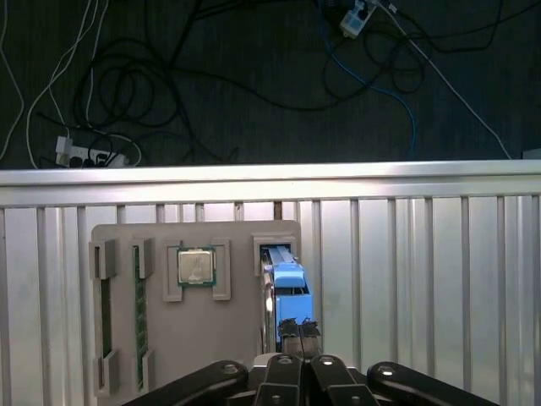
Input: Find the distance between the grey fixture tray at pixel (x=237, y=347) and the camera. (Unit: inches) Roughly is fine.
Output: 13 in
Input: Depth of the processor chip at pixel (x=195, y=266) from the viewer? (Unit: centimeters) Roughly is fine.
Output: 32 cm
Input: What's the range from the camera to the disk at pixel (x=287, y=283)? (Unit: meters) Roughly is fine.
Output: 0.18 m
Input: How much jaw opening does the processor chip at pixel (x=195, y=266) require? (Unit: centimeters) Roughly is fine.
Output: 3 cm
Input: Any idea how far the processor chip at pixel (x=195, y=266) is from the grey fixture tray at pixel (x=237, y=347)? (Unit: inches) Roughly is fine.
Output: 4 in
